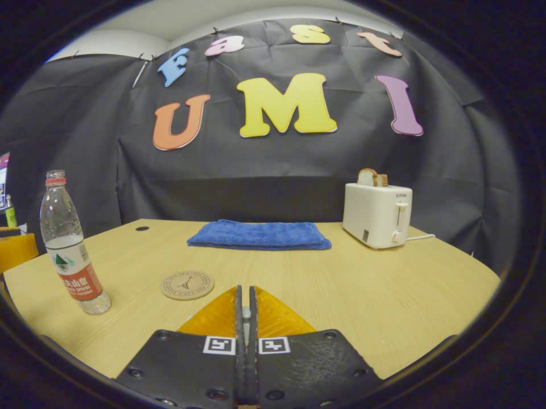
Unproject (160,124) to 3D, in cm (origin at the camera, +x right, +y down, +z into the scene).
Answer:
(-48.0, -43.0, 66.9)

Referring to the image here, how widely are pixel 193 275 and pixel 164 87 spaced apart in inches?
38.63

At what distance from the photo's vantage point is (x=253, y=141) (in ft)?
2.084

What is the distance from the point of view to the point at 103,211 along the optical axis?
2.110ft

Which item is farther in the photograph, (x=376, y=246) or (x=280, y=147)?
(x=280, y=147)

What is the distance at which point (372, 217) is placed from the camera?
1.374 ft

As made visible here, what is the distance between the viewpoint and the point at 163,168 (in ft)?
2.274

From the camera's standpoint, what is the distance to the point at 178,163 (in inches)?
27.00

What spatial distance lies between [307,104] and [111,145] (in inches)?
36.30

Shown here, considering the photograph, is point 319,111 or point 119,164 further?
point 119,164

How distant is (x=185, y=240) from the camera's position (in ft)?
1.533

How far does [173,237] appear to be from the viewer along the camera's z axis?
492 mm

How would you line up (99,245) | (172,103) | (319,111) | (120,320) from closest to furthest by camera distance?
(120,320), (99,245), (319,111), (172,103)

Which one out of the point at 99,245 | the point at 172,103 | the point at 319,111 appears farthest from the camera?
the point at 172,103

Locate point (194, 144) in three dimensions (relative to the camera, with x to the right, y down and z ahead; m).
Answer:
(-0.301, -0.284, 0.671)

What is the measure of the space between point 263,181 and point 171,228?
374 millimetres

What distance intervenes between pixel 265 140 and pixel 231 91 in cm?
29.5

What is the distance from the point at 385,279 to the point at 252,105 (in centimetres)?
70.7

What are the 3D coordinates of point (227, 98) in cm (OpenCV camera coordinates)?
(-15.9, -49.4, 63.7)

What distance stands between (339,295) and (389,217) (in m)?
0.258

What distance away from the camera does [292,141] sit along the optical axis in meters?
0.609

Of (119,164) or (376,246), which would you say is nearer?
(376,246)

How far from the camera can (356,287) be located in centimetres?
25.6
